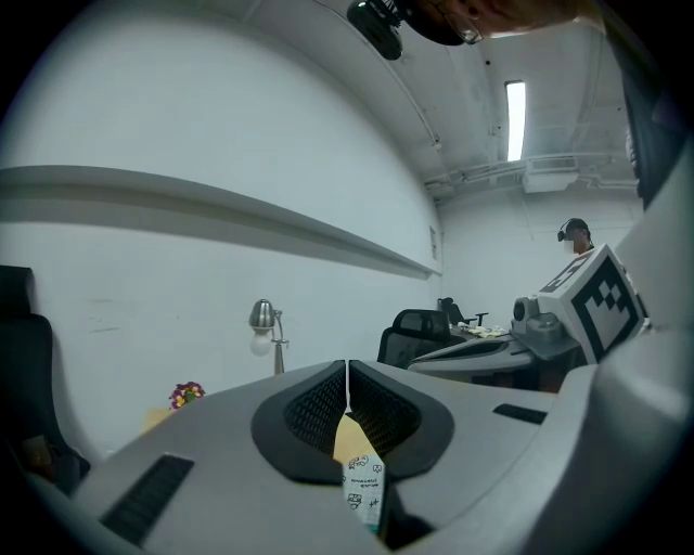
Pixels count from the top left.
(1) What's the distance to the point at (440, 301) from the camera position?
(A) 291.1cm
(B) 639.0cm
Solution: A
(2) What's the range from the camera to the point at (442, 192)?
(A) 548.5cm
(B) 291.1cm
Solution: B
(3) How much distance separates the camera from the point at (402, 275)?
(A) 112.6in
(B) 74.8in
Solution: B
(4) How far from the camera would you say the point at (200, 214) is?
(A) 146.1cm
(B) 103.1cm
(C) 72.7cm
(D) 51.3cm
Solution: D
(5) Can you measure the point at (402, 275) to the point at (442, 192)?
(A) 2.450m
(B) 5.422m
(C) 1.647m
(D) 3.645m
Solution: A
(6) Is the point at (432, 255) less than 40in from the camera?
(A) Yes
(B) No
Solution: B
